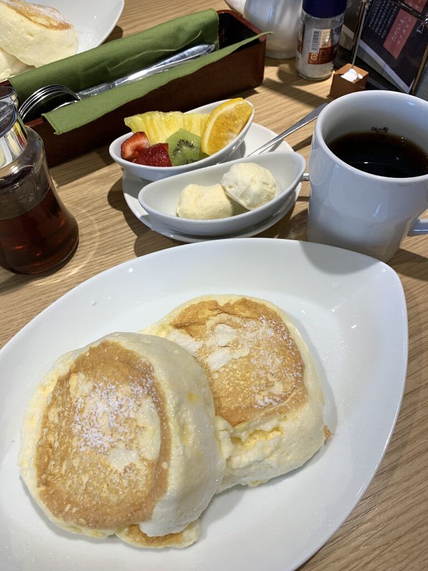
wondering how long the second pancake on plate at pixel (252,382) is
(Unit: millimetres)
115 millimetres
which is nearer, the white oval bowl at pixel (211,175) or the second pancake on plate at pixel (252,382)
The second pancake on plate
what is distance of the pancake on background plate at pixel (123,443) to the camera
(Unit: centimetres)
31.4 centimetres
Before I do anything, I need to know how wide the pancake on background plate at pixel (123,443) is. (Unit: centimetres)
11.2 centimetres
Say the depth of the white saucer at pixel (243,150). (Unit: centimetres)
49.1 centimetres
